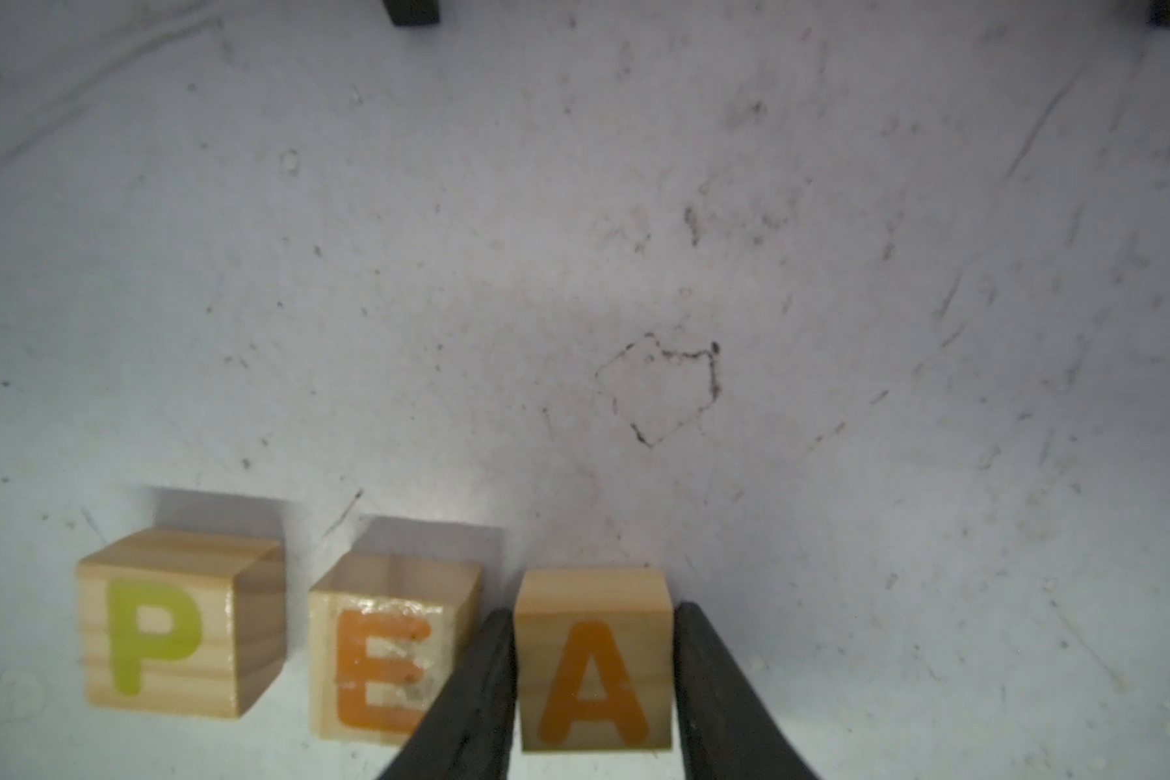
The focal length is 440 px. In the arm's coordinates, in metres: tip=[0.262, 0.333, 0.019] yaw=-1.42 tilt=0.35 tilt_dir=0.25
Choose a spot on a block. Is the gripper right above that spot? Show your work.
Block: pixel (593, 659)
Spot straight below the gripper: (593, 630)
Offset right in the picture ≈ 0.000 m
Offset up in the picture ≈ 0.003 m
Picture right, in the arm's axes = (cos(yaw), sin(yaw)) = (cos(-1.42), sin(-1.42)) = (0.150, -0.989)
Picture up, in the arm's axes = (-sin(yaw), cos(yaw)) = (0.989, 0.150)
Move = offset right × picture right + offset up × picture up = 0.000 × (0.150, -0.989) + 0.003 × (0.989, 0.150) = (0.003, 0.000) m
New position = tip + move = (0.262, 0.333) + (0.003, 0.000) = (0.265, 0.333) m
Length of the move = √(0.003² + 0.000²) = 0.003 m
Lined up (within 0.02 m)? 0.003 < 0.02, so yes
